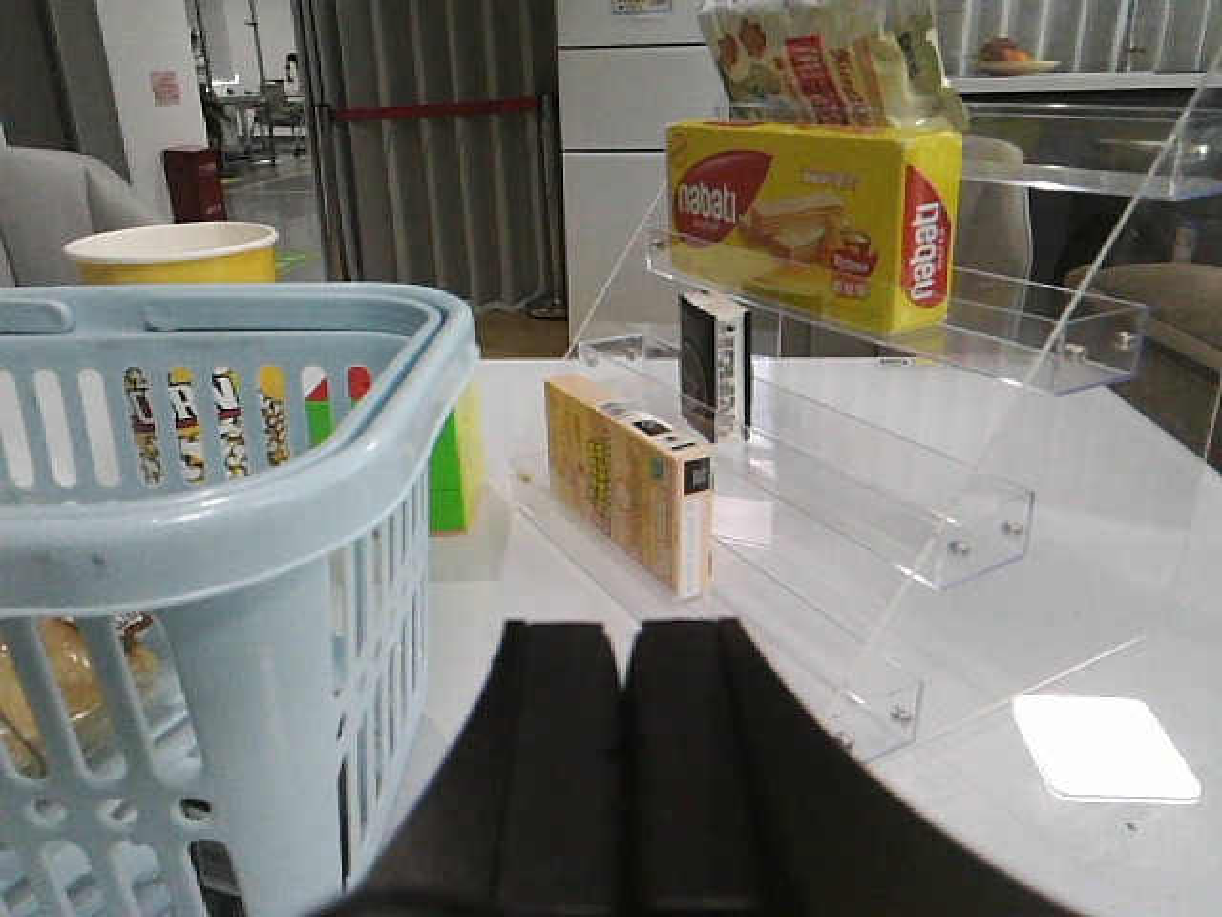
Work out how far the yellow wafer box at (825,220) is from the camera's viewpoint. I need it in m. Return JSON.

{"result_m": 0.47}

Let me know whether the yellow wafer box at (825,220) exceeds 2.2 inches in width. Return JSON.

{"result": true}

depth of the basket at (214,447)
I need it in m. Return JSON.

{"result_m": 0.41}

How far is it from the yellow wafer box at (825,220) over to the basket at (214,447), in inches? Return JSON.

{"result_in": 12}

